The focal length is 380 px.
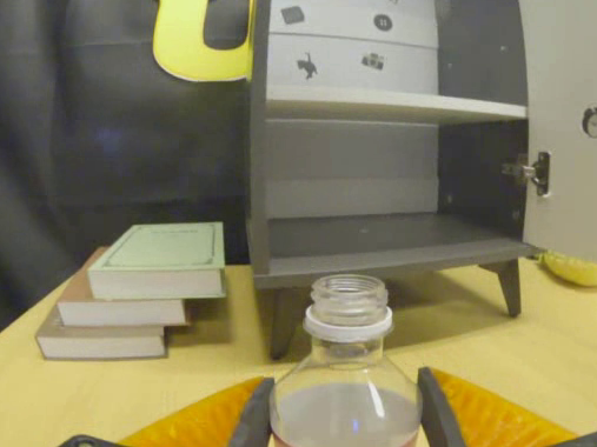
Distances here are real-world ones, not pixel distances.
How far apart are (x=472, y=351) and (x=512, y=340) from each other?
0.07m

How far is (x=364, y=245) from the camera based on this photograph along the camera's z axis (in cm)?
49.1

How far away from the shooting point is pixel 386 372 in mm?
119

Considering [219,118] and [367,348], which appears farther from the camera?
[219,118]

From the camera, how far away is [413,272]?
411 mm

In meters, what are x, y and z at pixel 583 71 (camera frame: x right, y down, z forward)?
(0.327, -0.196, 0.307)

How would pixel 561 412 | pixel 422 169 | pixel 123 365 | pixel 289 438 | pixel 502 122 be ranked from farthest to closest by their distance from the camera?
1. pixel 422 169
2. pixel 502 122
3. pixel 123 365
4. pixel 561 412
5. pixel 289 438

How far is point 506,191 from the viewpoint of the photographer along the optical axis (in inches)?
19.28

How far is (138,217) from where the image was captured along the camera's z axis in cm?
79.0

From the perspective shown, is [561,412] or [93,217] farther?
[93,217]

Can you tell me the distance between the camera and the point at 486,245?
458mm

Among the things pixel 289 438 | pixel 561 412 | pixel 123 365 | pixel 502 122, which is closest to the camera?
pixel 289 438

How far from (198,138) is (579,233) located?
0.73 metres

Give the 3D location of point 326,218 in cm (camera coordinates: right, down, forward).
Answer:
(4.9, -1.0, 65.1)

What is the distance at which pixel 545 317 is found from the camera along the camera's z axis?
470 millimetres

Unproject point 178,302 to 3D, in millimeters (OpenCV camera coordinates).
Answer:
(-155, 117, 455)

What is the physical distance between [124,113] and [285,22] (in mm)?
409

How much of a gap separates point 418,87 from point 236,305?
1.886 ft

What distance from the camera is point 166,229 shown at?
2.131 ft

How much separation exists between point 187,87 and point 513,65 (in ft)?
2.11

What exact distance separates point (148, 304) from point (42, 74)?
67.6 centimetres

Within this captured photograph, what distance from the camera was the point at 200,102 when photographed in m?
0.76

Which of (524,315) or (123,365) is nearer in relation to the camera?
(123,365)
